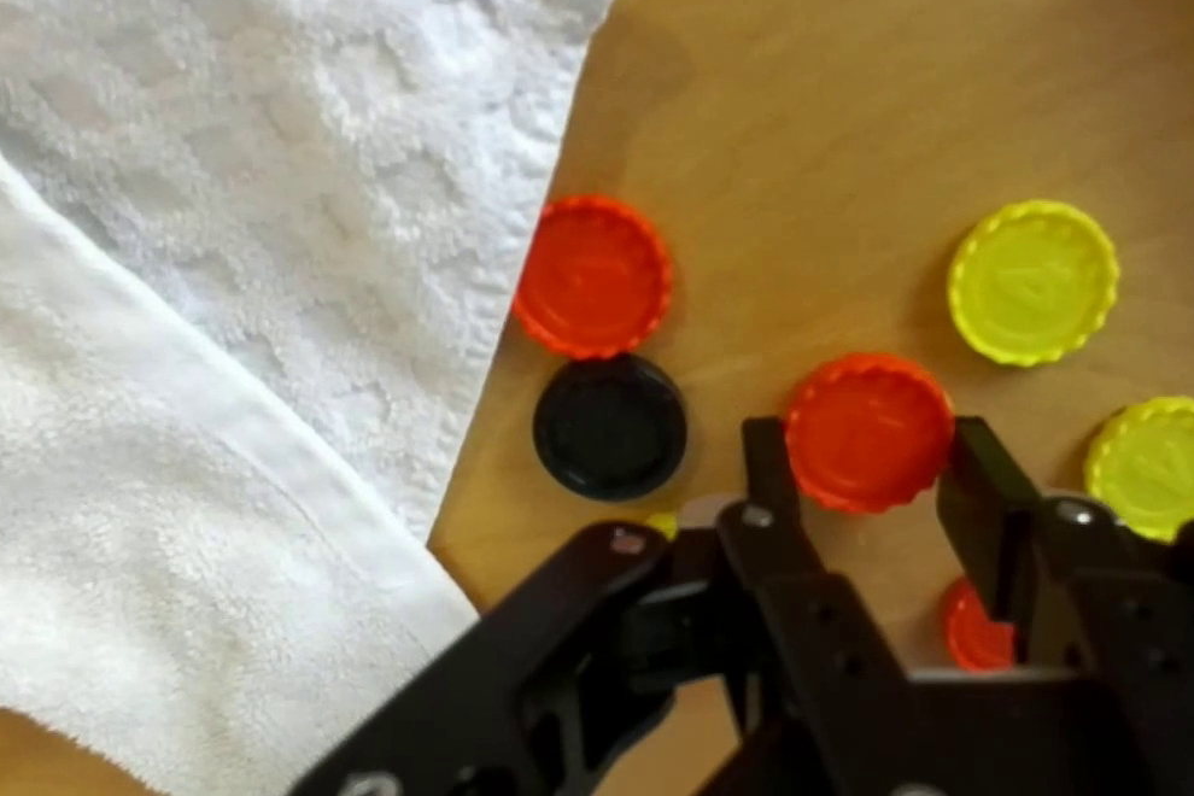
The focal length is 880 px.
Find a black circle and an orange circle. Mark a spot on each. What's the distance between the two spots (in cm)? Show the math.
Black circle: pixel (612, 426), depth ~ 18.1 cm
Orange circle: pixel (871, 410), depth ~ 17.2 cm
Gap across the image ~ 5.2 cm
Depth gap = 18.1 - 17.2 = 0.9 cm
Straight-line distance = sqrt(gap across the image**2 + depth gap**2) = sqrt(5.2**2 + 0.9**2) = 5.3 cm
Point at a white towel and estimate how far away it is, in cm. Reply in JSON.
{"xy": [235, 230], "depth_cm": 16.2}
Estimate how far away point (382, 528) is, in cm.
18.7
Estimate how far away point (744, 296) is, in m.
0.17
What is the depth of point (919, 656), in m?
0.21
